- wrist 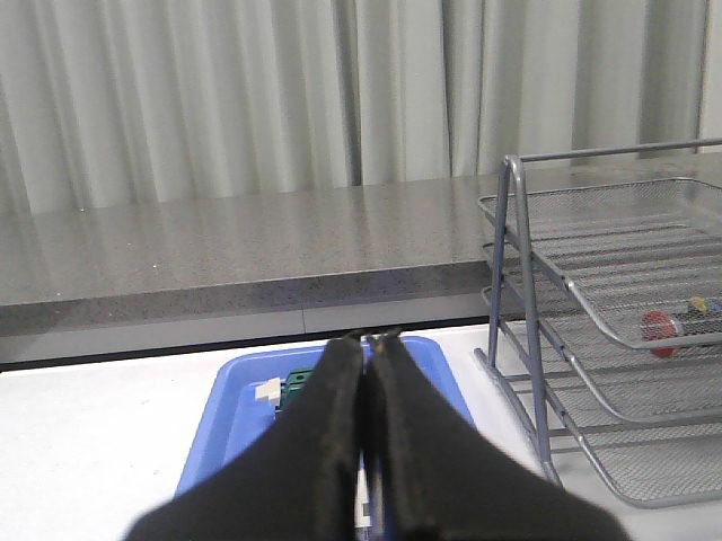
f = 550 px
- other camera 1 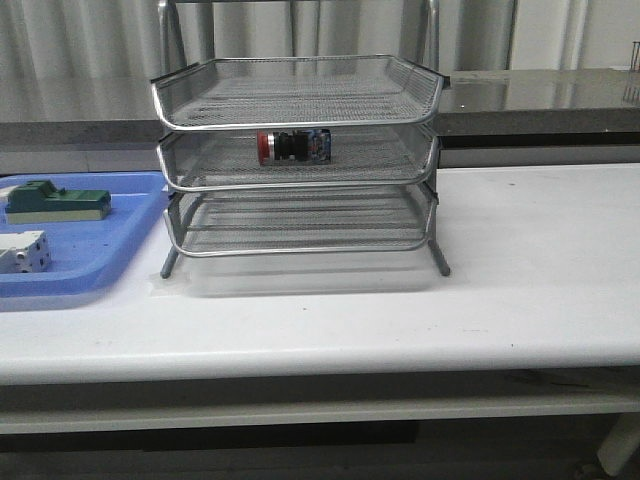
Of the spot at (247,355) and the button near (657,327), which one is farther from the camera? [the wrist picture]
the spot at (247,355)
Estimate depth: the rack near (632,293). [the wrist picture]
0.480 meters
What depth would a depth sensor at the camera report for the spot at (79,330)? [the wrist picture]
0.751 meters
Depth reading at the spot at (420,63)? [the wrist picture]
1.182 meters
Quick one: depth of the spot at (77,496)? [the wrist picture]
0.514 meters
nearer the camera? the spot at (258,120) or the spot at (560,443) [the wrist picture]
the spot at (560,443)
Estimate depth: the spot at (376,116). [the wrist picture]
1.234 meters
